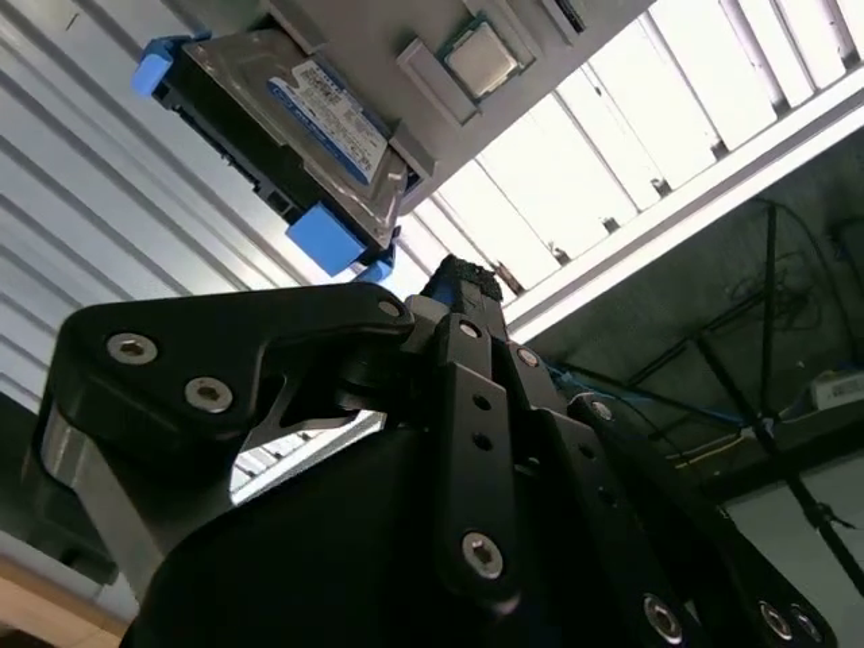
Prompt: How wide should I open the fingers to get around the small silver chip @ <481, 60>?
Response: About 3.1 centimetres

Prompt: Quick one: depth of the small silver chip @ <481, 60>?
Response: About 30.3 centimetres

